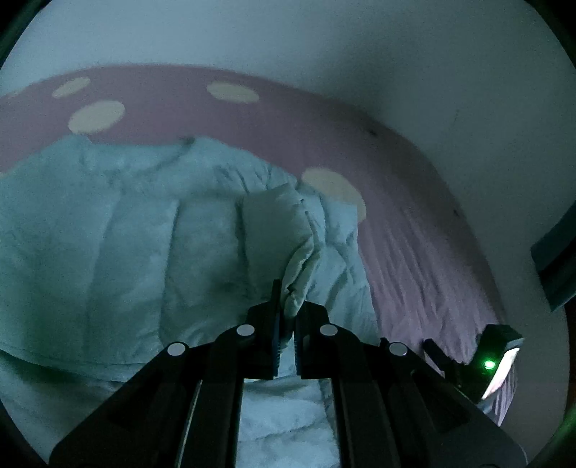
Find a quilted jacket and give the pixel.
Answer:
(295, 230)

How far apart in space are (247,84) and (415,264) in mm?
570

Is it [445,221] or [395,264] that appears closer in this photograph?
[395,264]

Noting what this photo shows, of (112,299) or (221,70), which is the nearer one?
(112,299)

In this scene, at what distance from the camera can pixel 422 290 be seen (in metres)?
0.317

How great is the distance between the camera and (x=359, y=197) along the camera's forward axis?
0.383 m

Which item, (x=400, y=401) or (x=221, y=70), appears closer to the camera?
(x=400, y=401)

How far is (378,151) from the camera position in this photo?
56.5cm

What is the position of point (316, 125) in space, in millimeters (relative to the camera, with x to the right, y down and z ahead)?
(65, -266, 478)

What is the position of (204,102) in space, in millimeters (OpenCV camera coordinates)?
(-165, -263, 352)

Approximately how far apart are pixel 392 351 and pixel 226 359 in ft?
0.187

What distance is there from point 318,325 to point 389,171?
0.548 m

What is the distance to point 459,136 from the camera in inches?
23.24

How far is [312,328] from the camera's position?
8.2 centimetres

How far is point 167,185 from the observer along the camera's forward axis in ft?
0.631

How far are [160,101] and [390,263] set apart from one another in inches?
19.55

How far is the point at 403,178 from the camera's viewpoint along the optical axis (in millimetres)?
544

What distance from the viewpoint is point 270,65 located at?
463 millimetres
